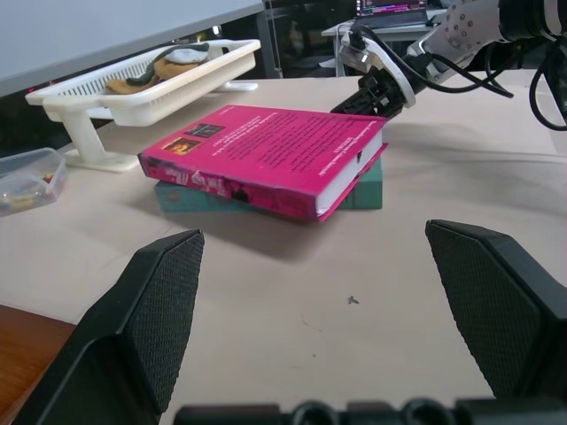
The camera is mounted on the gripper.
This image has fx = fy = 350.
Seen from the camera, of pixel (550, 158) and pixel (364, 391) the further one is pixel (550, 158).
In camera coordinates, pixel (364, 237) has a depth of 0.285 m.
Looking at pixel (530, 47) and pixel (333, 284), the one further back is pixel (530, 47).
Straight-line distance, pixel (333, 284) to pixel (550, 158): 0.280 m.
